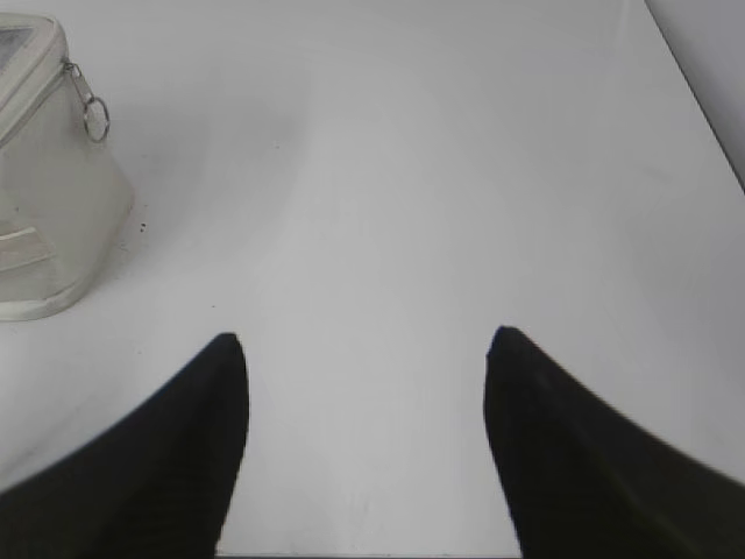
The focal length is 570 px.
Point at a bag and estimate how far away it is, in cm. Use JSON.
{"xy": [52, 210], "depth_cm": 32.2}
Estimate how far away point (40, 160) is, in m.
0.304
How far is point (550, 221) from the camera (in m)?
0.437
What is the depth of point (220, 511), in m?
0.102
